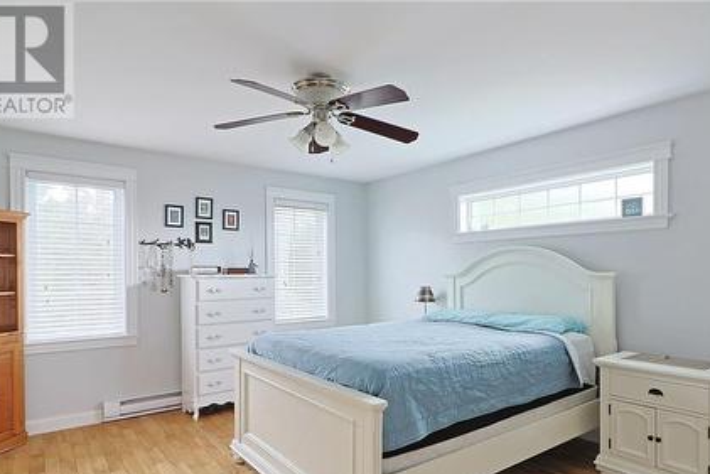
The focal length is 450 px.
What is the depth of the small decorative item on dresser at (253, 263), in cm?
469.9
